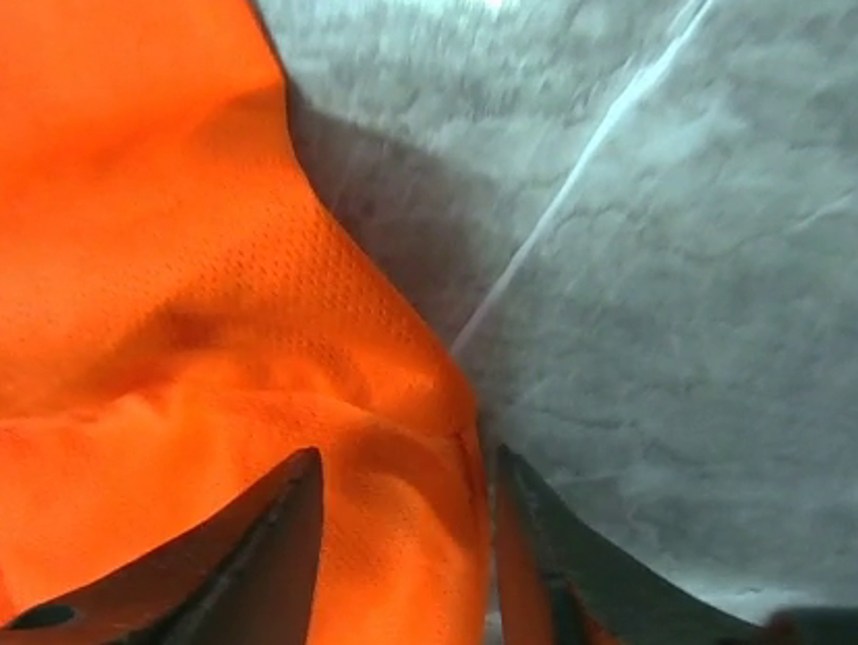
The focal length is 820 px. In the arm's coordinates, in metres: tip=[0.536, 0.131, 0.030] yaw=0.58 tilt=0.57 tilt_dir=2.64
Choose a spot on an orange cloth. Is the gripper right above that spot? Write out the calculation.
Orange cloth: at (61, 293)
Going straight down, the gripper lands at: (406, 466)
Offset right in the image ≈ -0.057 m
Offset up in the image ≈ 0.032 m
Image right, in the arm's axes = (cos(yaw), sin(yaw)) = (cos(0.58), sin(0.58)) = (0.836, 0.548)
Image up, in the arm's axes = (-sin(yaw), cos(yaw)) = (-0.548, 0.836)
Move = offset right × image right + offset up × image up = -0.057 × (0.836, 0.548) + 0.032 × (-0.548, 0.836) = (-0.065, -0.004) m
New position = tip + move = (0.536, 0.131) + (-0.065, -0.004) = (0.471, 0.127) m
Length of the move = √((-0.065)² + (-0.004)²) = 0.065 m
Lined up (within 0.02 m)? 0.065 ≥ 0.02, so no
